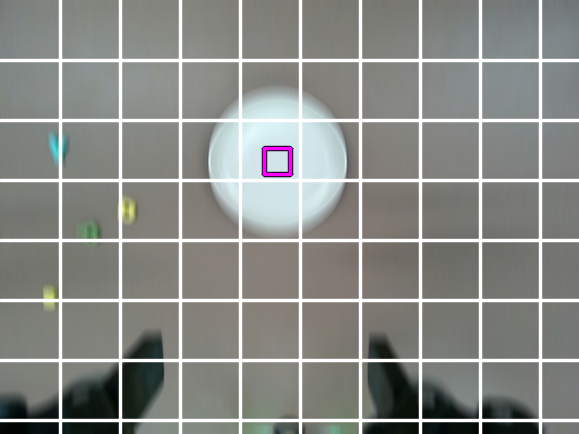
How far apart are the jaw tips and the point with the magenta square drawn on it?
0.383 metres.
